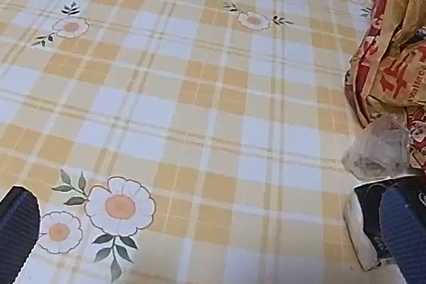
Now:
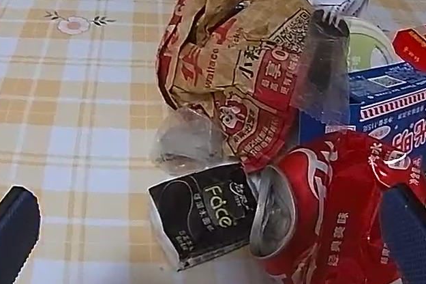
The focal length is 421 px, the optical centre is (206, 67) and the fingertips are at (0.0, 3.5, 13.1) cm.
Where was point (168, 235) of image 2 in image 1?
[367, 236]
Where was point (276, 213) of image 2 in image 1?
out of view
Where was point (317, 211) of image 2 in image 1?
out of view
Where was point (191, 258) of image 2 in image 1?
[383, 259]
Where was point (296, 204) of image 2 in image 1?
out of view
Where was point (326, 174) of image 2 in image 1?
out of view
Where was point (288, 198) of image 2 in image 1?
out of view
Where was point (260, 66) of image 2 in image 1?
out of view
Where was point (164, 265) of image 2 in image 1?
[354, 265]
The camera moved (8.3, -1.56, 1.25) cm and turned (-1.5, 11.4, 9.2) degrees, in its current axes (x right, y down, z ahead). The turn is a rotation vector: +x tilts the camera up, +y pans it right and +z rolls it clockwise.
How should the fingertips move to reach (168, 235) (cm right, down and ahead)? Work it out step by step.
Match in image 1: (367, 236)
Lens distortion: too large to triangulate
Estimated depth ≈ 22.1 cm
Right of the camera ≈ -2.1 cm
Down from the camera ≈ 9.4 cm
Offset = (right, down, depth) − fingertips = (-2.1, 9.4, 22.1) − (0.0, 3.5, 13.1) = (-2.1, 5.9, 9.0) cm
Between the fingers? no
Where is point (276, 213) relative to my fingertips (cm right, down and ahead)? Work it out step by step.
Match in image 1: out of view, so can't triangulate
Estimated depth ≈ 20.7 cm
Right of the camera ≈ 3.6 cm
Down from the camera ≈ 7.6 cm
Offset = (right, down, depth) − fingertips = (3.6, 7.6, 20.7) − (0.0, 3.5, 13.1) = (3.6, 4.1, 7.6) cm
Between the fingers? no
